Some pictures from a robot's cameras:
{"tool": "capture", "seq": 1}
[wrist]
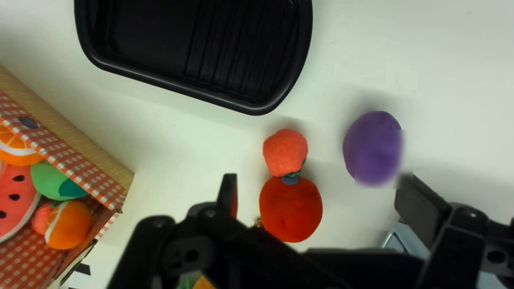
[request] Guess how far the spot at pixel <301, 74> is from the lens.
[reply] Approximately 0.357 m.
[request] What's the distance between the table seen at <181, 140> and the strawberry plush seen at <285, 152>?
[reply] I get 0.144 m.
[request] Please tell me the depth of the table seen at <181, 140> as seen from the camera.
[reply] Estimated at 0.392 m.
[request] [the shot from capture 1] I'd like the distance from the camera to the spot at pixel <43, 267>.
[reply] Roughly 0.382 m.
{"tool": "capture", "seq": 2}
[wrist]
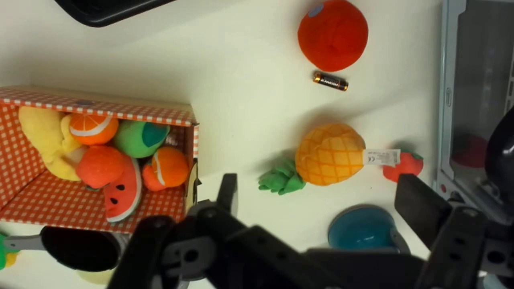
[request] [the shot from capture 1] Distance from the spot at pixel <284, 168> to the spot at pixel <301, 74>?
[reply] 0.116 m
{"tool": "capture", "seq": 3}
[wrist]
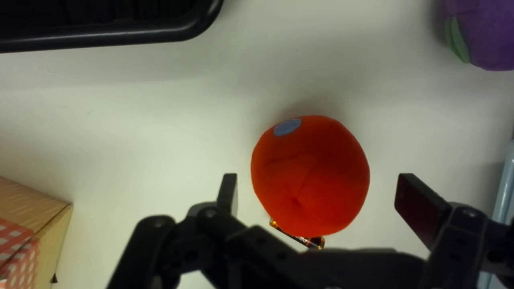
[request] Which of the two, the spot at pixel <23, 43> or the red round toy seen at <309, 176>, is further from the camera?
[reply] The spot at pixel <23, 43>, by depth.
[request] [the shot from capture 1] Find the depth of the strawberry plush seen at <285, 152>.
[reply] The depth is 0.341 m.
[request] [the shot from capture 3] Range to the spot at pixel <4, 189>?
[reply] Estimated at 0.252 m.
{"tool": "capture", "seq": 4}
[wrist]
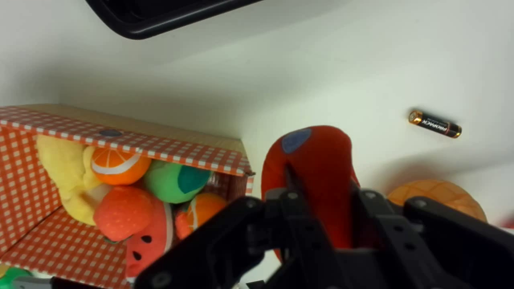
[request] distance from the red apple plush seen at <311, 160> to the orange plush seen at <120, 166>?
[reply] Close to 0.202 m.
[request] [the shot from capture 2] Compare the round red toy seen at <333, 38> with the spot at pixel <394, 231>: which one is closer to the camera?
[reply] The closer one is the round red toy seen at <333, 38>.
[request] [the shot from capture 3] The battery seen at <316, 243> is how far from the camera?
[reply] Roughly 0.252 m.
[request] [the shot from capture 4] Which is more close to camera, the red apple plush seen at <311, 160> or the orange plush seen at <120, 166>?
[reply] Looks like the red apple plush.
